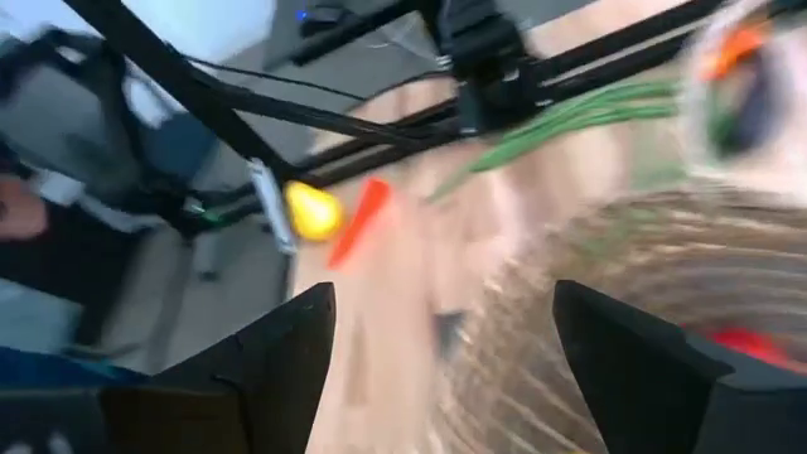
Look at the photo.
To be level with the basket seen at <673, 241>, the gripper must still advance 0.175 m.
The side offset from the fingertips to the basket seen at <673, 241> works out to 0.177 m right.
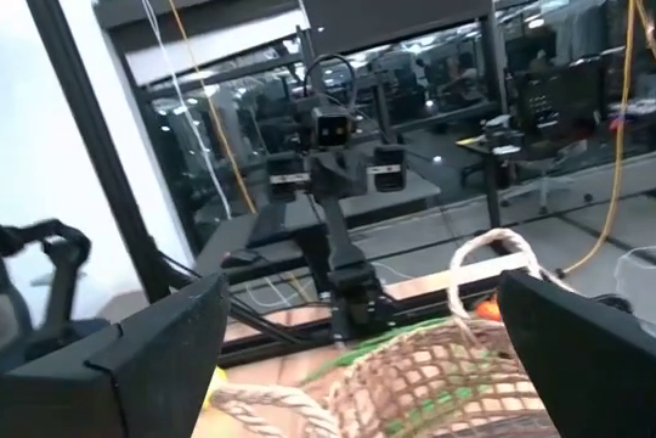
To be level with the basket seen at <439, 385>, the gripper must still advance 0.264 m.
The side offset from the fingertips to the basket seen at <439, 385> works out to 0.112 m right.
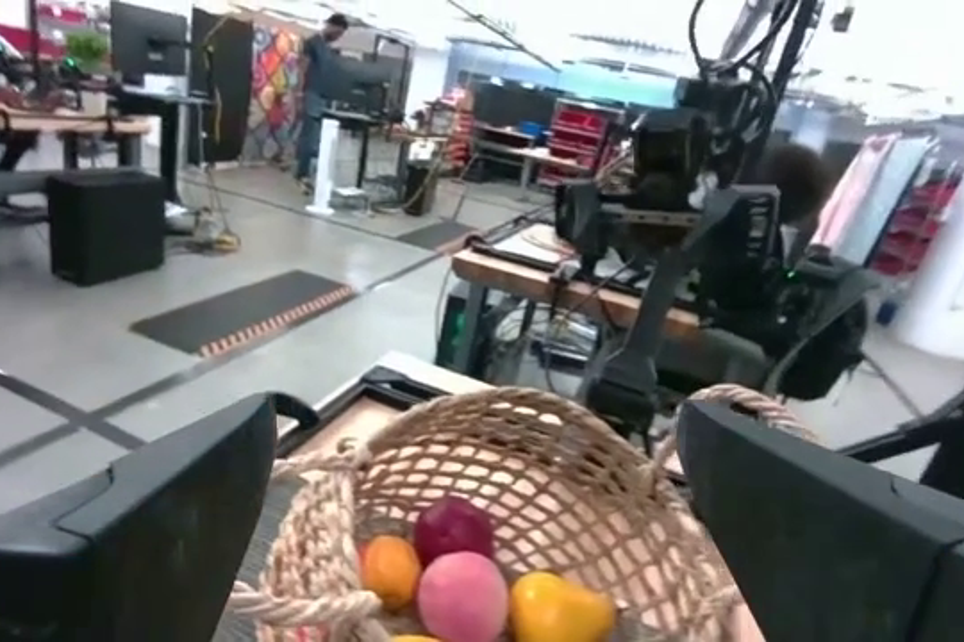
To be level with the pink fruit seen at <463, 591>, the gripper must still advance 0.271 m.
